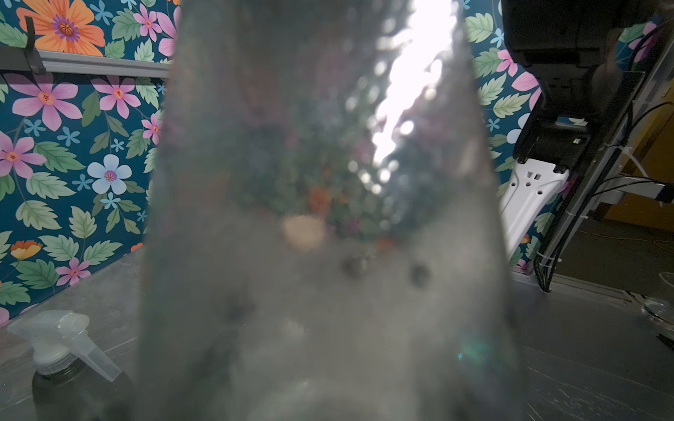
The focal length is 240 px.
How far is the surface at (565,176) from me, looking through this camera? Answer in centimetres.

31.6

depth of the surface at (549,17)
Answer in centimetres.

16.5

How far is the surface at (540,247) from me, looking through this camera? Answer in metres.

0.627

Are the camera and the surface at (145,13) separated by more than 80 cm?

no

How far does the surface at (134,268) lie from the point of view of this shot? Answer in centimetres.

54.5

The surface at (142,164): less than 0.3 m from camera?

no

